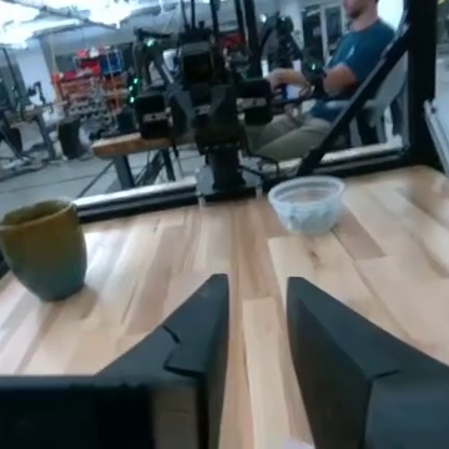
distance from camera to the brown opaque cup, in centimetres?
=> approximately 47.6 cm
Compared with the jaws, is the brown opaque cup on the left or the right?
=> left
